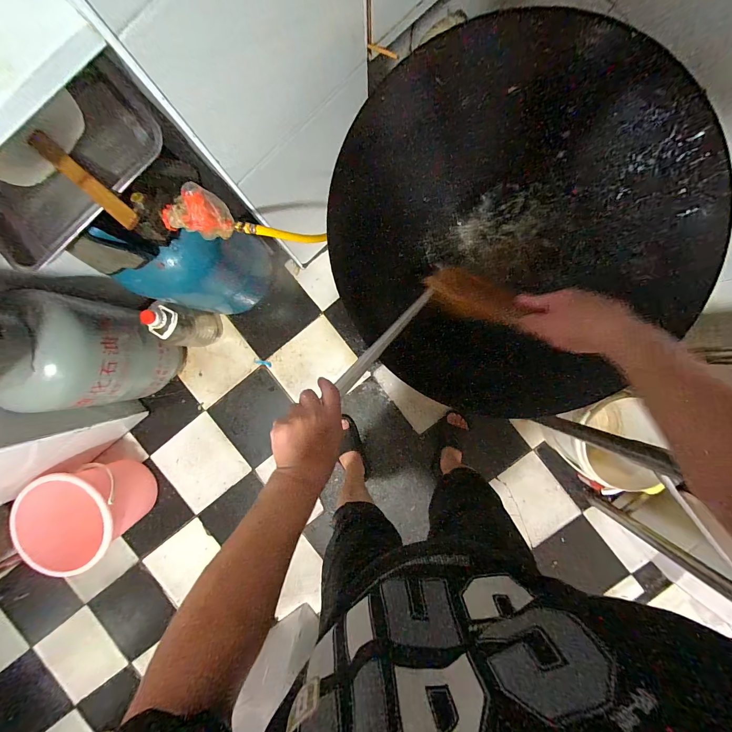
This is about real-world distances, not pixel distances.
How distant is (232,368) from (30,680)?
1532 mm

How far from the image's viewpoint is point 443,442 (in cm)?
126.2

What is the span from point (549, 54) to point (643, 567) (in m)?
1.598

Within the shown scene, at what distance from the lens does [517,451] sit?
3.985ft

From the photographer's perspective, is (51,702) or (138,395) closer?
(138,395)

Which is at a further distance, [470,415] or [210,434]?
[210,434]

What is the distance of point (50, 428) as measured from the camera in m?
1.014

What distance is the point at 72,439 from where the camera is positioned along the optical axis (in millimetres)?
1092

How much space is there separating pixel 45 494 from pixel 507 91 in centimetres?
154.9

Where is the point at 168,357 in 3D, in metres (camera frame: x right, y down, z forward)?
(-0.713, -0.029, 1.186)

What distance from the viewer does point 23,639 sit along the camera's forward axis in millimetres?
1400

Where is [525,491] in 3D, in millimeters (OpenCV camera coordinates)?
(594, 470, 1229)

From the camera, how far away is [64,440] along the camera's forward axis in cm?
106.9

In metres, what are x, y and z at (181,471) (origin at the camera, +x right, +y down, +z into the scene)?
(-0.736, 0.423, 1.314)

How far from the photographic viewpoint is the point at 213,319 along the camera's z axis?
1.261 m

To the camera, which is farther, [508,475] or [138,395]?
[508,475]

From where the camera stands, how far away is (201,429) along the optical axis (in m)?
1.322

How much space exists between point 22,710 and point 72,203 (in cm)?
197.5

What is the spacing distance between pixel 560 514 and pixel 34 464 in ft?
5.828

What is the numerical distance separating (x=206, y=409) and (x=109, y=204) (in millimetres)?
913

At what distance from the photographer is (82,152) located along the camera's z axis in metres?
0.587
